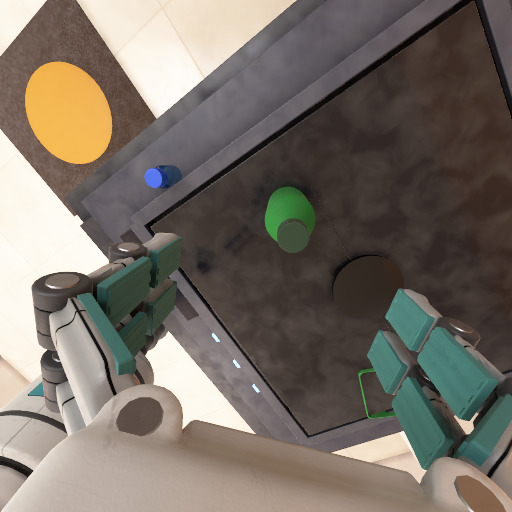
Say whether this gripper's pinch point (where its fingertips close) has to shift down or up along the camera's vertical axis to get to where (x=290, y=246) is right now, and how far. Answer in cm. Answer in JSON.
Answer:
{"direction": "up", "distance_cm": 3.4}

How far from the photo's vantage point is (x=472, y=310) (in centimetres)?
44.2

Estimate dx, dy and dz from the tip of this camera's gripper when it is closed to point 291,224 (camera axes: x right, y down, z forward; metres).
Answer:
(0.021, -0.055, 0.096)

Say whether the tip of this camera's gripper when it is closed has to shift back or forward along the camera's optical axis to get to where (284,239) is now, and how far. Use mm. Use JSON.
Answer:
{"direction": "forward", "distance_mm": 102}

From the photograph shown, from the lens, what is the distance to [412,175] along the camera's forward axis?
37.7 cm

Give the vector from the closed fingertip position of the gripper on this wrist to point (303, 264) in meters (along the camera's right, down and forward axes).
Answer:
(0.070, -0.010, 0.297)

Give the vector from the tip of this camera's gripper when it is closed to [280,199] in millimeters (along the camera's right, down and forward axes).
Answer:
(16, -93, 158)

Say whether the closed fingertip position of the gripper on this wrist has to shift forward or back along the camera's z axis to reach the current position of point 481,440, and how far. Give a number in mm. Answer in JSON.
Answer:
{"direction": "back", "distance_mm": 89}

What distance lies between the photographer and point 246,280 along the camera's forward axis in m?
0.464

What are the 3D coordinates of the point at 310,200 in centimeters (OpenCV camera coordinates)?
(8.7, -8.9, 40.4)

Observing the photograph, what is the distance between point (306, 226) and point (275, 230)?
43 millimetres

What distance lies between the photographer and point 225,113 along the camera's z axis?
0.397m

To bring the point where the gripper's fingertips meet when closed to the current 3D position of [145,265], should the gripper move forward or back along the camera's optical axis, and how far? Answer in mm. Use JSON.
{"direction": "back", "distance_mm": 43}

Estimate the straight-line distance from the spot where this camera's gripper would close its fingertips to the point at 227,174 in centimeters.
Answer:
30.5

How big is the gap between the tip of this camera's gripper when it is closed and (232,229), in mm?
300

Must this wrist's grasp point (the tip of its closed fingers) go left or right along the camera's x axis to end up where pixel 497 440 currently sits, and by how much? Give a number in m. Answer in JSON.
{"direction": "right", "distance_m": 0.042}

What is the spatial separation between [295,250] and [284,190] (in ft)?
0.447

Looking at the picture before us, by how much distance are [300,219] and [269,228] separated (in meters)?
0.047

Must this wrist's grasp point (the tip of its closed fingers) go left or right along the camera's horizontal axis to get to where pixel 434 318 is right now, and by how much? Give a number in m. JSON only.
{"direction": "right", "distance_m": 0.066}

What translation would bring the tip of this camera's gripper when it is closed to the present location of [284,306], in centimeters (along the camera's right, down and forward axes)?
(4.0, 7.0, 32.9)
